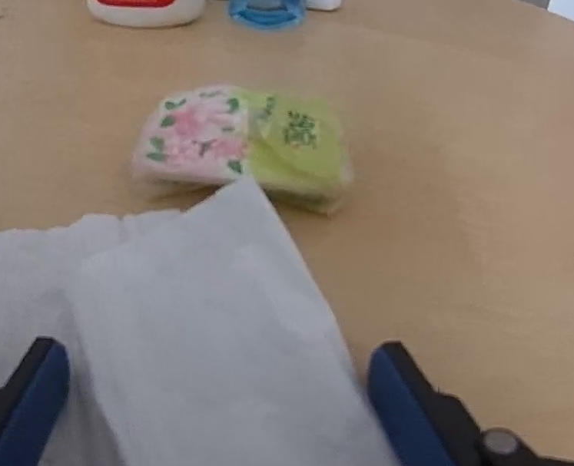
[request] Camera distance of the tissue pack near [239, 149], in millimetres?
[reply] 159 millimetres
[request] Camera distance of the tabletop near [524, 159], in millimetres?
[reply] 212 millimetres
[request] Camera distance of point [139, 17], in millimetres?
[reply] 257 millimetres
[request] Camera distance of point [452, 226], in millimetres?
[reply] 173 millimetres
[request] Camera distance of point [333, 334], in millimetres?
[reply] 122 millimetres
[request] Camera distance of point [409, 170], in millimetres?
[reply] 192 millimetres
